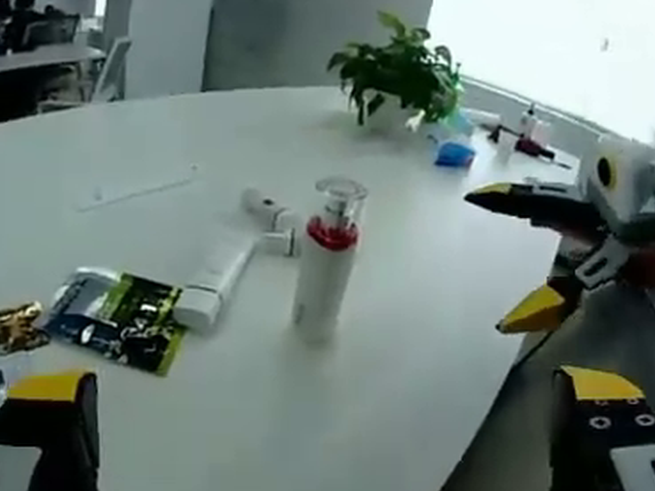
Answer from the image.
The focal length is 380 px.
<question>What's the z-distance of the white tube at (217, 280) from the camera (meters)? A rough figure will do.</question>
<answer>Roughly 0.39 m.</answer>
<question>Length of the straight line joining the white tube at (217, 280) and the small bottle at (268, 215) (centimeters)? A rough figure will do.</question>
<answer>Roughly 17 cm.</answer>
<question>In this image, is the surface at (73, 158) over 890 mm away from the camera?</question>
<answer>No.</answer>
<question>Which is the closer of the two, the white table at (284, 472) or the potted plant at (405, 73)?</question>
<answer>The white table.</answer>
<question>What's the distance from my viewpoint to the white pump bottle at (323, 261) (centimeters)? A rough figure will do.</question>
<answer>Roughly 32 cm.</answer>
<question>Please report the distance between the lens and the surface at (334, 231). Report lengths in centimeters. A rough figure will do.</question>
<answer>Roughly 31 cm.</answer>
